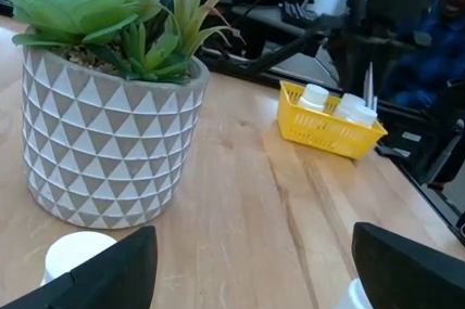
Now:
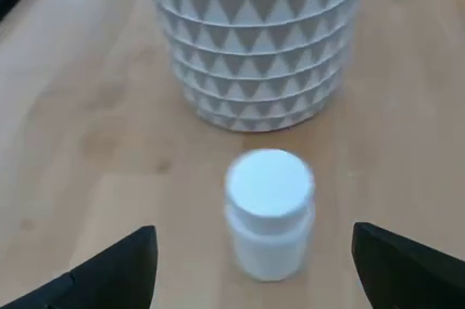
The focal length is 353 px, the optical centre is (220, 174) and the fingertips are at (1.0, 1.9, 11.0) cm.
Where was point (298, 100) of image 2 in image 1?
[135, 204]
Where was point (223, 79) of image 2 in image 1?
[69, 172]
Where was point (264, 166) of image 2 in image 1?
[85, 242]
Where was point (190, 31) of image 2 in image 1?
[48, 124]
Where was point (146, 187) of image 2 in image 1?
out of view
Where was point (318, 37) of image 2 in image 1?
[158, 155]
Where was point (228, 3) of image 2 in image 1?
[87, 110]
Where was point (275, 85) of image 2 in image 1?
[116, 186]
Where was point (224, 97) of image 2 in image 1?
[67, 188]
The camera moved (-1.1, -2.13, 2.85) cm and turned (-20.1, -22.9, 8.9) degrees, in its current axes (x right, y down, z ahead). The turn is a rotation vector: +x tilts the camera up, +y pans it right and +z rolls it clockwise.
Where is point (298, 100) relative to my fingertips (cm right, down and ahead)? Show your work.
In image 1: (135, 204)
Lens distortion: small
With the camera's turn undone = (135, 204) rotated by (20.1, 22.9, -8.9) degrees = (274, 79)
Parallax in x = 274 − 298 = -24 px
Pixels from centre = 274 − 220 = 54 px
Depth = (focal length × move right − pixels from centre × move ahead) ÷ parallax = (353 × (-1.1) − 54 × 2.85) ÷ (-24) = (-388.3 − 153.9) ÷ (-24) = -542.2 ÷ (-24) = 22.6 cm
Right of the camera = (x − centre x) × depth ÷ focal length = (298 − 220) × 22.6 ÷ 353 = 5.0 cm
Down from the camera = (y − centre y) × depth ÷ focal length = (100 − 174) × 22.6 ÷ 353 = -4.7 cm
From the fingertips = (right, down, depth) − fingertips = (5.0, -4.7, 22.6) − (1.0, 1.9, 11.0) = (4.0, -6.6, 11.6) cm
Would the fingertips close on that exact spot? no
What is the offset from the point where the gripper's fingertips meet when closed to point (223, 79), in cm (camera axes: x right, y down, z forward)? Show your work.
In image 1: (69, 172)
Lens distortion: small
With the camera's turn undone = (69, 172) rotated by (20.1, 22.9, -8.9) degrees = (207, 60)
Parallax in y = 60 − 79 = -19 px
Pixels from centre = 60 − 174 = -114 px
Depth = (focal length × move down − pixels from centre × move ahead) ÷ parallax = (353 × (-2.13) − (-114) × 2.85) ÷ (-19) = (-751.89 − (-324.9)) ÷ (-19) = -426.99 ÷ (-19) = 22.5 cm
Right of the camera = (x − centre x) × depth ÷ focal length = (223 − 220) × 22.5 ÷ 353 = 0.2 cm
Down from the camera = (y − centre y) × depth ÷ focal length = (79 − 174) × 22.5 ÷ 353 = -6.1 cm
From the fingertips = (right, down, depth) − fingertips = (0.2, -6.1, 22.5) − (1.0, 1.9, 11.0) = (-0.8, -8.0, 11.5) cm
Would the fingertips close on that exact spot? no
